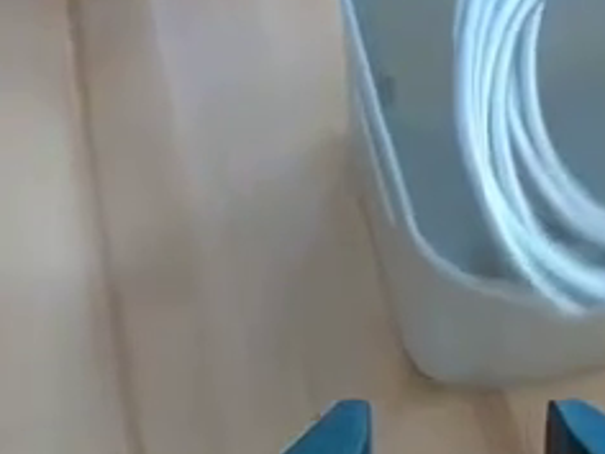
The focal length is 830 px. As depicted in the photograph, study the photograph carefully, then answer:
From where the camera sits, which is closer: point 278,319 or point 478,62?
point 478,62

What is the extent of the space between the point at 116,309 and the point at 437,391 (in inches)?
4.43

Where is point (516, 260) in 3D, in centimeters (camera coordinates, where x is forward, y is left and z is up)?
(25.3, -6.7, -1.0)

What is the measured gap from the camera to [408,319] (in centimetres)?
26.3

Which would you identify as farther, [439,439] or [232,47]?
[232,47]

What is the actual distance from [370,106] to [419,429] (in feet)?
0.342

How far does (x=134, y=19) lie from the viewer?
367 mm

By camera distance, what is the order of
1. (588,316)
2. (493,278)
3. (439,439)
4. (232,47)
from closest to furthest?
(588,316), (439,439), (493,278), (232,47)

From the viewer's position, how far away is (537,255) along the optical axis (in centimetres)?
25.8

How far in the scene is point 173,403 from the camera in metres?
0.271

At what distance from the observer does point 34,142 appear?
33.0 cm

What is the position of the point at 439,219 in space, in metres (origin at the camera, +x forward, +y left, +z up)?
(0.311, -0.052, 0.003)

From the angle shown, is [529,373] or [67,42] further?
[67,42]

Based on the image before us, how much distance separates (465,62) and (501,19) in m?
0.019

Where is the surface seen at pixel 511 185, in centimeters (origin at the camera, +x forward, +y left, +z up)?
(25.6, -6.6, 1.3)

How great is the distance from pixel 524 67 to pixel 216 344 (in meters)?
0.136

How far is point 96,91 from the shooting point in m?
0.345

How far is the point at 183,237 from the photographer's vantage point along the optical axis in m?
0.307

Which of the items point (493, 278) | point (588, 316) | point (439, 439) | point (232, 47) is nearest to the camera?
point (588, 316)

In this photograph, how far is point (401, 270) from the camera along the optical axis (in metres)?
0.255

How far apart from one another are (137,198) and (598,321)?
6.77 inches

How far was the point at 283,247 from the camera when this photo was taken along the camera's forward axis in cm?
30.4

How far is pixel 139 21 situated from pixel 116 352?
0.500 ft
